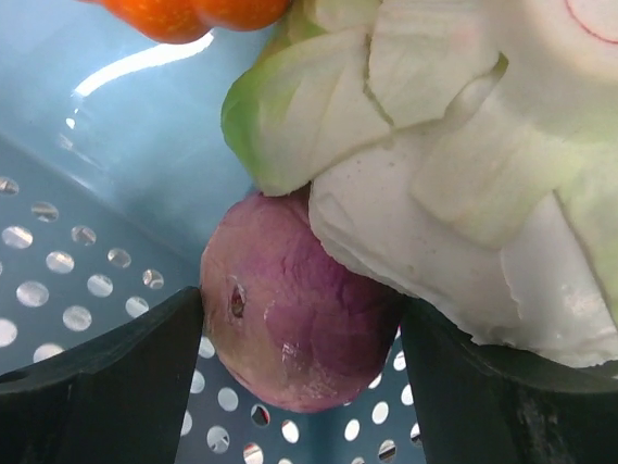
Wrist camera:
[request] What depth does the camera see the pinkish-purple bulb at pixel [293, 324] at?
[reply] 12.1 cm
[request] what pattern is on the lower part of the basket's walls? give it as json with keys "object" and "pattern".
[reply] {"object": "basket", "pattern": "rows of small round holes"}
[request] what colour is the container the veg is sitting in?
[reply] light blue
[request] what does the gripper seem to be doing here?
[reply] it seems to be picking up or putting down a round vegetable in a basket.
